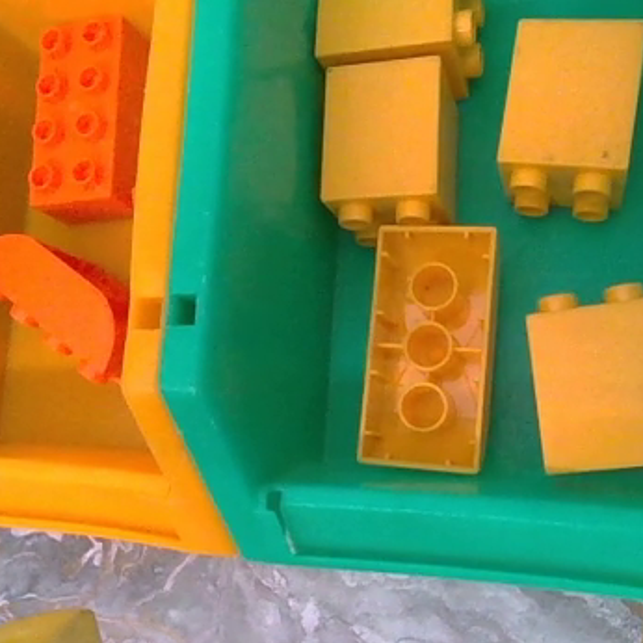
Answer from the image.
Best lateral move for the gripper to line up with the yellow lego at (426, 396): right.
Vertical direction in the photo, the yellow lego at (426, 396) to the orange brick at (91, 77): up.
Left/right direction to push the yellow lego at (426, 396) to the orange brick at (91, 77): left.
